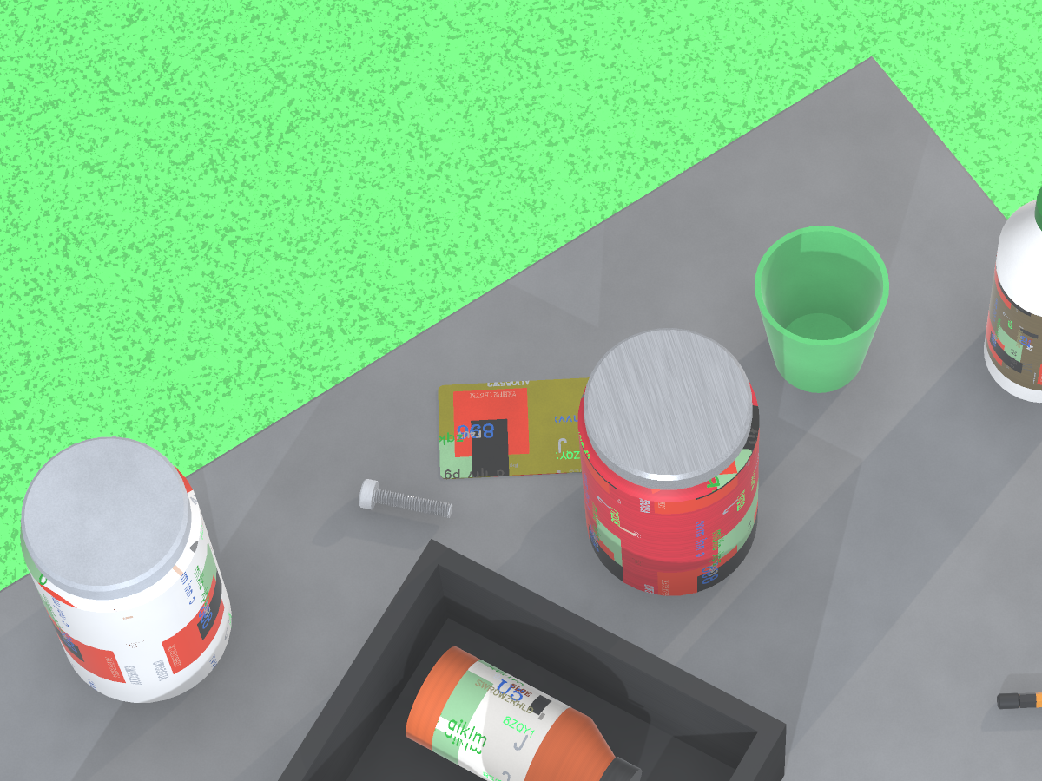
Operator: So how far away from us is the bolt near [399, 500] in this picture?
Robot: That's 1.93 m.
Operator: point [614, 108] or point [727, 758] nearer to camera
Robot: That would be point [727, 758].
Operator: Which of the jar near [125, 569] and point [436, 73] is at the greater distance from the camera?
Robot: Probably point [436, 73].
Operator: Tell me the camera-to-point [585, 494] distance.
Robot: Estimated at 1.87 m.
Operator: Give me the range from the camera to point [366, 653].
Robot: Around 1.83 m.
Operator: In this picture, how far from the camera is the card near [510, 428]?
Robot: I'd estimate 1.96 m.
